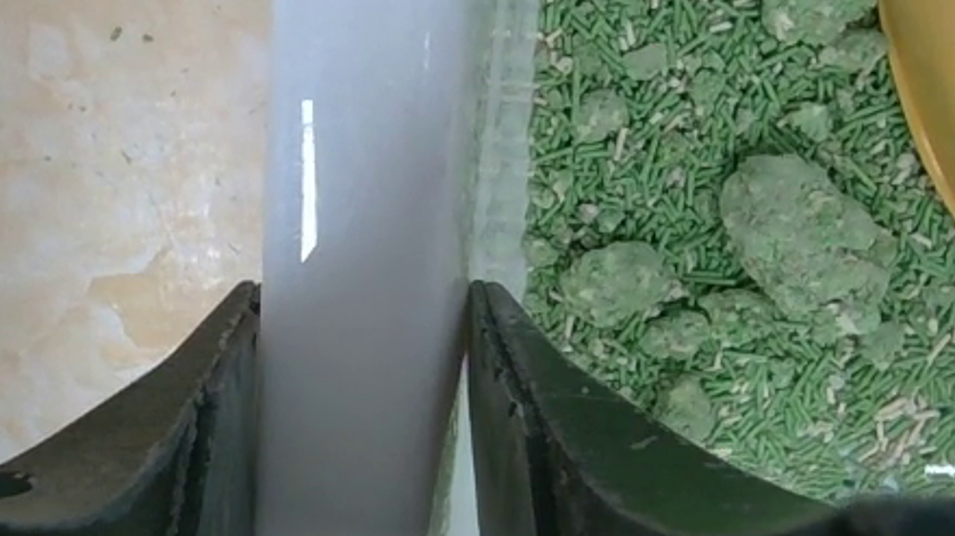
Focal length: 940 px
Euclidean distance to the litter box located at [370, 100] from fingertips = 2 in
